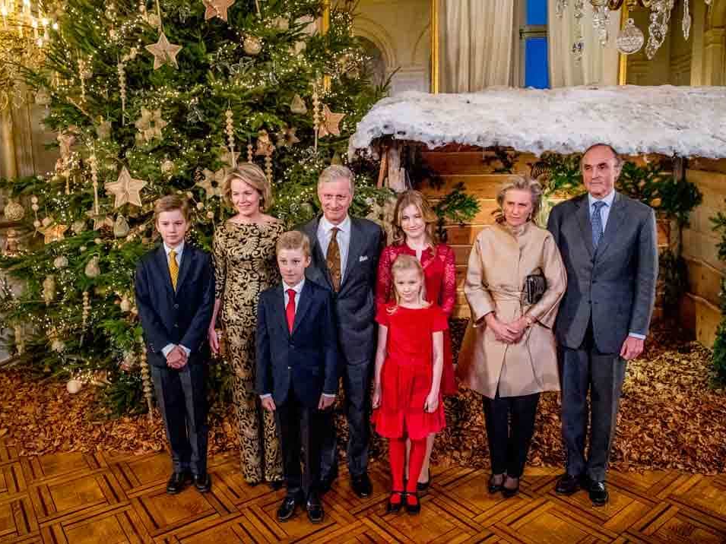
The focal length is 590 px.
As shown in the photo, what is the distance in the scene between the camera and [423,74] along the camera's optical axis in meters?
10.9

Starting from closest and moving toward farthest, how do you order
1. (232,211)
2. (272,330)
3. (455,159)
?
(272,330), (232,211), (455,159)

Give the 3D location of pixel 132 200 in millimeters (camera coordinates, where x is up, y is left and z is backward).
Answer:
(453, 1469, -3722)

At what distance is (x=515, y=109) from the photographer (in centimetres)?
448

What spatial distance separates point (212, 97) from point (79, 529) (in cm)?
269

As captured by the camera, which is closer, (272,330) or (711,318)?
(272,330)

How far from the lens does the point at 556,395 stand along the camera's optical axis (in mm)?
4880

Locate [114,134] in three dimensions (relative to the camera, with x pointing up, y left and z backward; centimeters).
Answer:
(97, 174, -409)

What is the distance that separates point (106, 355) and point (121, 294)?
3.60 ft

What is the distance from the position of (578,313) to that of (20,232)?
4.88 meters

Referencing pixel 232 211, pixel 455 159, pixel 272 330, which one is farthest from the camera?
pixel 455 159

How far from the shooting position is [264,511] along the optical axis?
126 inches

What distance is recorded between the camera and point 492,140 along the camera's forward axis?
4.05m

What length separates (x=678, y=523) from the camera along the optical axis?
309 cm

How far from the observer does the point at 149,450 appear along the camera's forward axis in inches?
156

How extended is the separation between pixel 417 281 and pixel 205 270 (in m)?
1.17

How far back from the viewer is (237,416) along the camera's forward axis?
3.36 meters

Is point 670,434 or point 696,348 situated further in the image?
point 696,348

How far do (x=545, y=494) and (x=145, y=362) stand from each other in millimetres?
2738

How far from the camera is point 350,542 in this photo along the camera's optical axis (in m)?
2.91

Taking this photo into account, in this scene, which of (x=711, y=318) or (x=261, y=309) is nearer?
(x=261, y=309)

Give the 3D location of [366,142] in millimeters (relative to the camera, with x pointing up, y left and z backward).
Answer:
(848, -20, -3838)

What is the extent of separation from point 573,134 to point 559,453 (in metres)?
2.18
